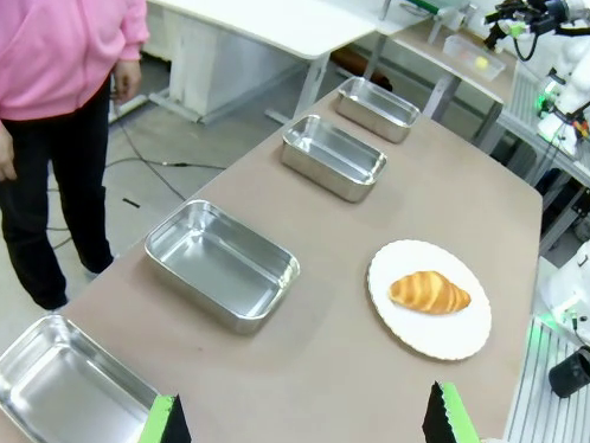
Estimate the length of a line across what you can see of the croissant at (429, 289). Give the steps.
Actual size ~ 6.4 cm
Endpoints: (429, 271), (429, 313)
Size in the image = 313 - 271 = 42 px
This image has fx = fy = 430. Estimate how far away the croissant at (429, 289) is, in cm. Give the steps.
Depth = focal length * actual size / size in the image = 430 * 6.4 / 42 = 65.5 cm
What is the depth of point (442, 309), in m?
0.62
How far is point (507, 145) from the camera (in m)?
2.29
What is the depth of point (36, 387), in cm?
43.8
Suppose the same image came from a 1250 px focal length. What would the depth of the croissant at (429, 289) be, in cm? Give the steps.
Depth = focal length * actual size / size in the image = 1250 * 6.4 / 42 = 190.5 cm
